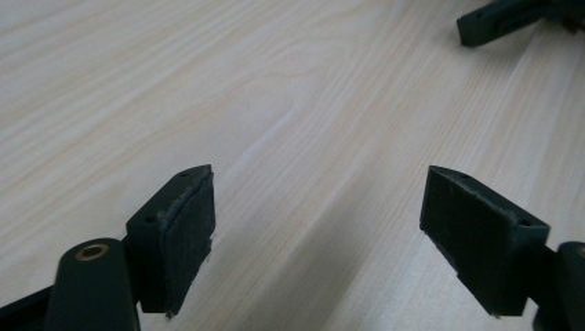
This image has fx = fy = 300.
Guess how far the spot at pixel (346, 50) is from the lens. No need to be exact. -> 183 mm
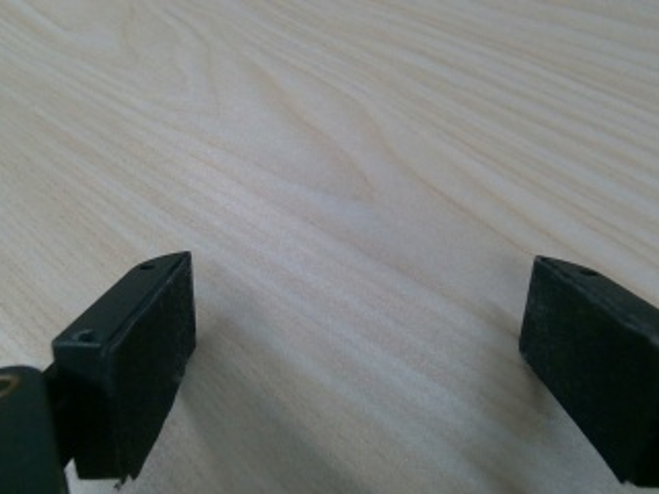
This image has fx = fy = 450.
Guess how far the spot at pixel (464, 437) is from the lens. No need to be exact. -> 97 mm
